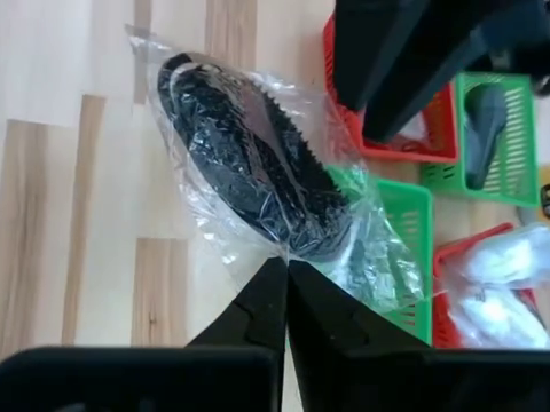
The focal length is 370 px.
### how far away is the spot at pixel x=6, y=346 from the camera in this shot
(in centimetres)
about 21.6 centimetres

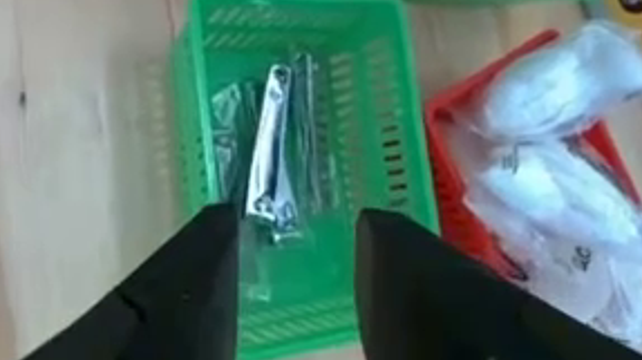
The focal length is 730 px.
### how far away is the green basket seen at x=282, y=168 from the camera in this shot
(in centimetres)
about 35.2 centimetres

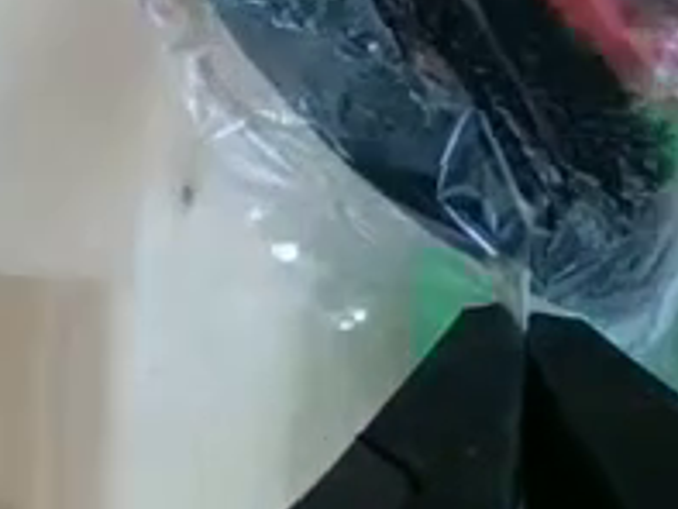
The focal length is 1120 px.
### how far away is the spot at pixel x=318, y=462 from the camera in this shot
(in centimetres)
about 31.8 centimetres

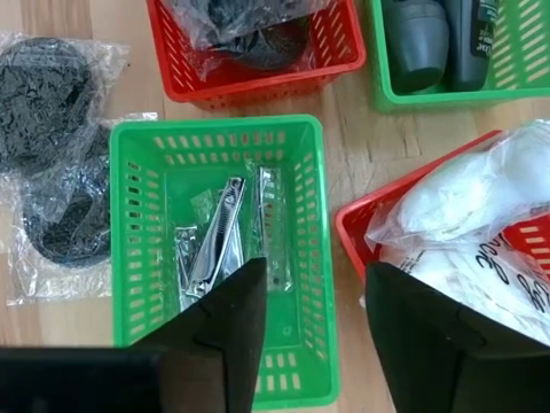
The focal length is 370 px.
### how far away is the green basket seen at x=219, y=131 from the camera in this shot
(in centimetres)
about 20.6 centimetres

